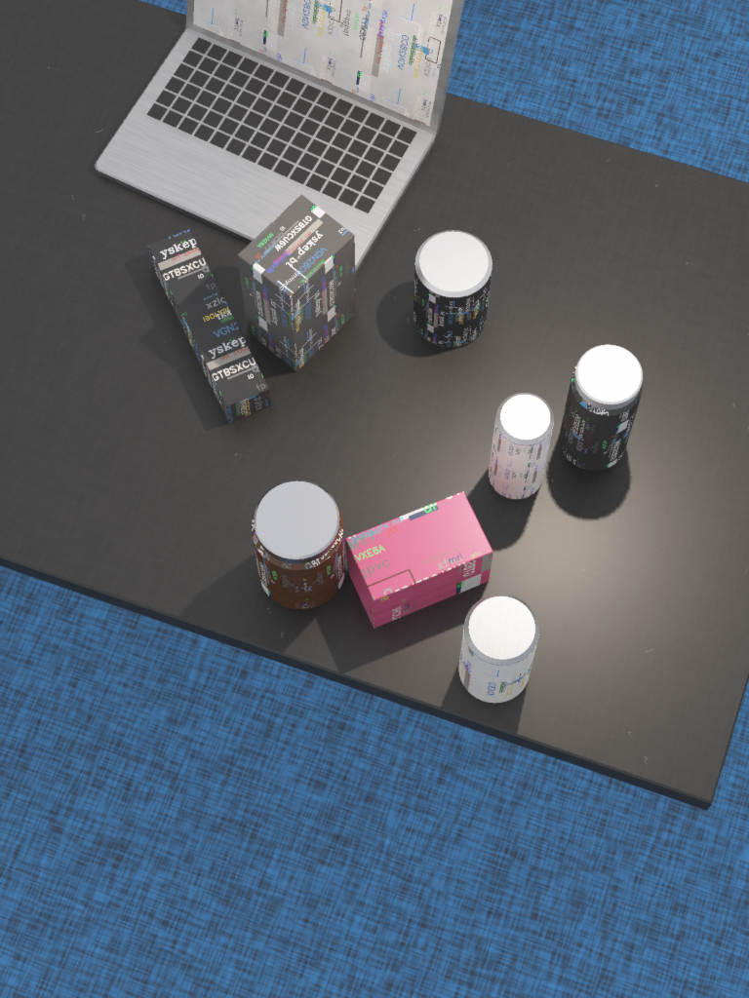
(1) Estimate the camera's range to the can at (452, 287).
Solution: Roughly 1.79m.
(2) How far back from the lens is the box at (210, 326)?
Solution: Roughly 1.85m.
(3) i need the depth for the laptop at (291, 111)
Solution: Roughly 1.98m.
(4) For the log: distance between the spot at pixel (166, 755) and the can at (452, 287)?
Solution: Roughly 1.04m.
